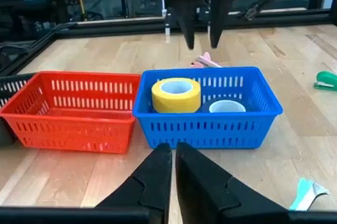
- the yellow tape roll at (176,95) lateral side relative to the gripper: right
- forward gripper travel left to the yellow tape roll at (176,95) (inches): 8.5
